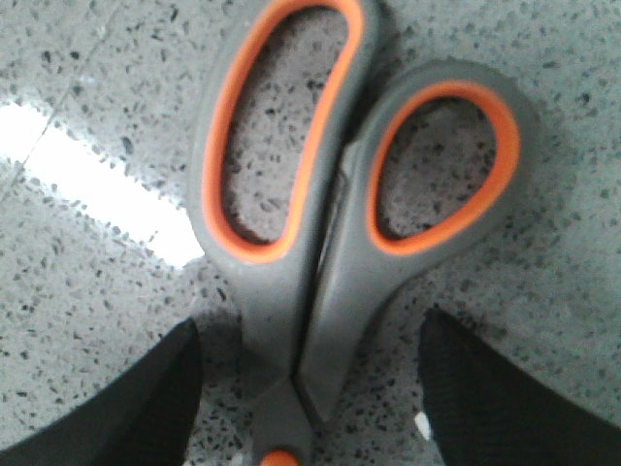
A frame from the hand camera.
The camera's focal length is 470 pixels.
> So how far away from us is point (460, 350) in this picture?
From the viewpoint of this photo, point (460, 350) is 92 mm away.
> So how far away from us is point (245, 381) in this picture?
From the viewpoint of this photo, point (245, 381) is 120 mm away.
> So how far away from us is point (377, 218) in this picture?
From the viewpoint of this photo, point (377, 218) is 121 mm away.
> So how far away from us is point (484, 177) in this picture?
From the viewpoint of this photo, point (484, 177) is 120 mm away.
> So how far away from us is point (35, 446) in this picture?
From the viewpoint of this photo, point (35, 446) is 67 mm away.
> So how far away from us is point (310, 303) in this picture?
From the viewpoint of this photo, point (310, 303) is 118 mm away.
